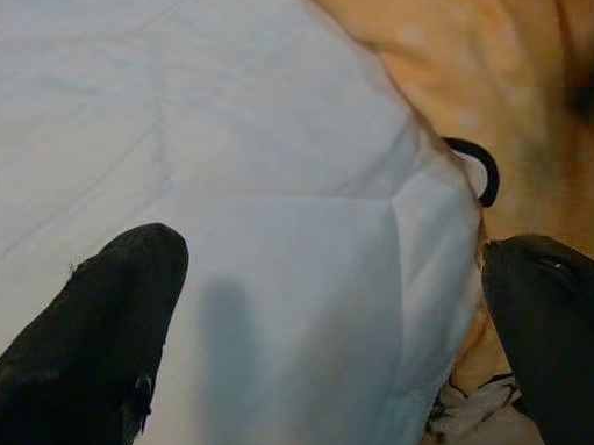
Query: Compare the point at (585, 195) with the point at (40, 102): which one is closer to the camera?
Result: the point at (40, 102)
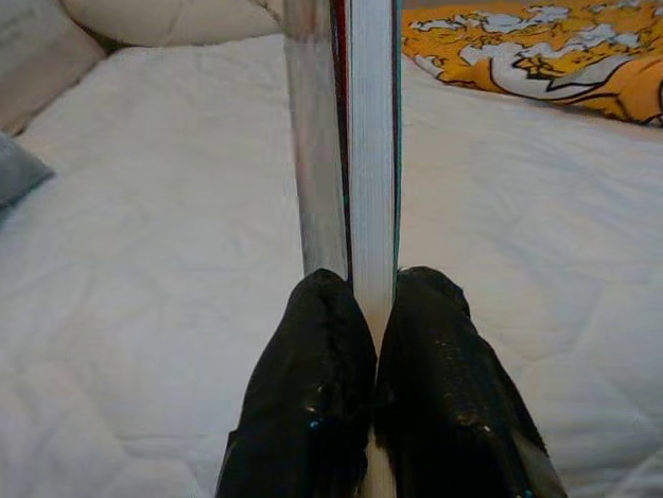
Query: Compare the point at (142, 230) with the point at (153, 281): which one is closer to the camera?
Result: the point at (153, 281)
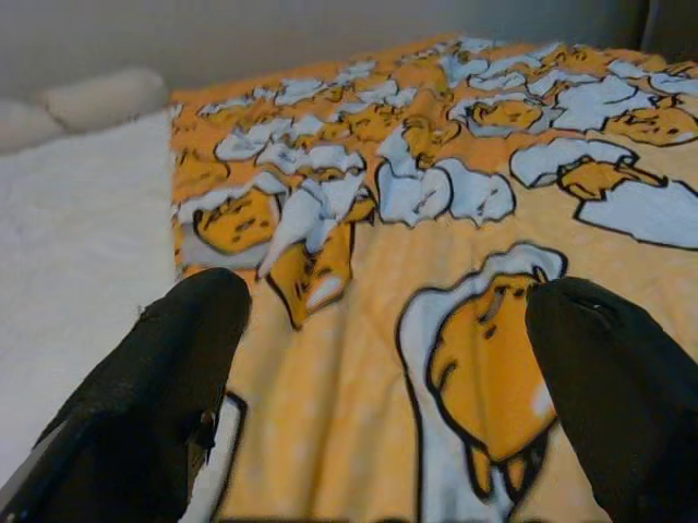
Query: Compare the point at (328, 364) with the point at (412, 227): which one is closer to the camera?
Result: the point at (328, 364)
